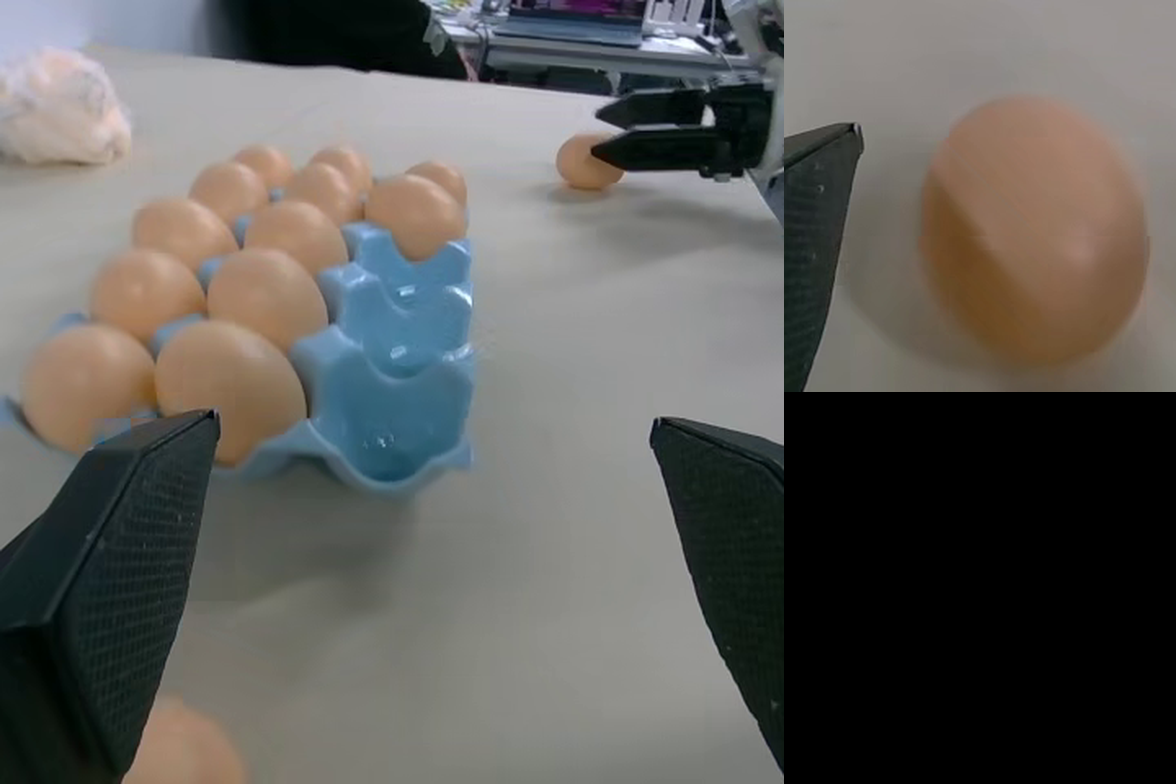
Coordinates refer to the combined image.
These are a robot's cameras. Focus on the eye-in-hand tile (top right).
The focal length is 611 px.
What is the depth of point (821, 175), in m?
0.09
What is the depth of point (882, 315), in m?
0.11
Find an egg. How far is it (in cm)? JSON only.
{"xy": [1034, 230], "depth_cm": 10.1}
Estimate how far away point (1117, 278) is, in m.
0.11
